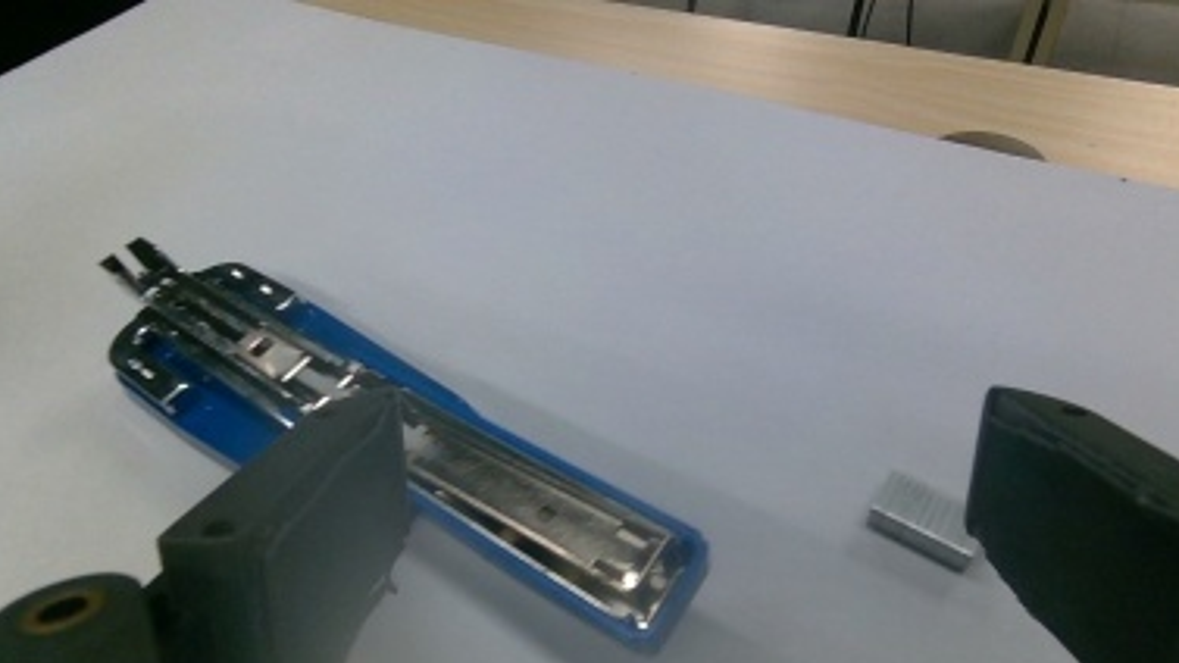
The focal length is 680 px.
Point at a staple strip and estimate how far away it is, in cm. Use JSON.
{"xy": [920, 517], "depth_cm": 15.8}
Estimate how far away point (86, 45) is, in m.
0.436
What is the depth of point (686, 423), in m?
0.192
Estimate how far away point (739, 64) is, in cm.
35.0
